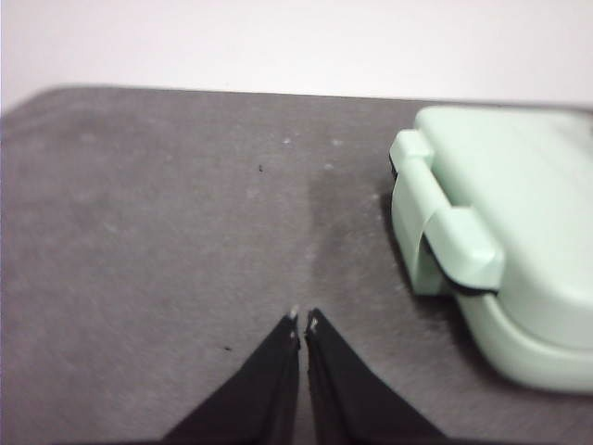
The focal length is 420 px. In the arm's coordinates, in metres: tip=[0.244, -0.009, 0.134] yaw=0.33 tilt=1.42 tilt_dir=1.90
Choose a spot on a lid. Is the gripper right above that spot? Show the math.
Lid: pixel (511, 169)
Where the gripper would land: below the picture
Offset right in the picture ≈ 0.139 m
Offset up in the picture ≈ 0.172 m
Picture right, in the arm's axes = (cos(yaw), sin(yaw)) = (cos(0.33), sin(0.33)) = (0.946, 0.324)
Picture up, in the arm's axes = (-sin(yaw), cos(yaw)) = (-0.324, 0.946)
Move = offset right · picture right + offset up · picture up = 0.139 · (0.946, 0.324) + 0.172 · (-0.324, 0.946) = (0.076, 0.208) m
Target = tip + move = (0.244, -0.009) + (0.076, 0.208) = (0.320, 0.199) m
Length of the move = √(0.076² + 0.208²) = 0.221 m
Lined up (within 0.02 m)? 0.221 ≥ 0.02, so no
